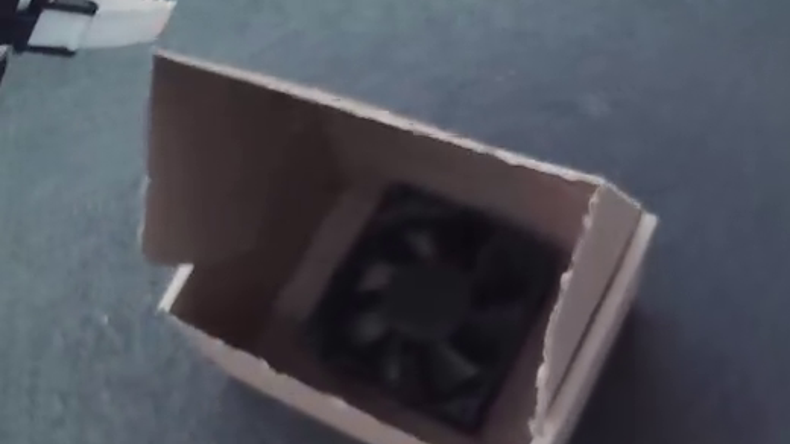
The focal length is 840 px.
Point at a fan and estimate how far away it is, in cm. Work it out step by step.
Pixel: (427, 310)
Edge pixels: (386, 391), (478, 213)
Apparent span = √((478 - 386)² + (391 - 213)²) = 200 px
Actual span ≈ 9.8 cm
Distance = focal length · actual span / apparent span = 840 · 9.8 / 200 = 41.2 cm
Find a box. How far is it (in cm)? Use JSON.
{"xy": [271, 171], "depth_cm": 36.5}
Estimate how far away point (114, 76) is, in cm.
49.3
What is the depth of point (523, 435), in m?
0.396
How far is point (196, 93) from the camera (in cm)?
29.0
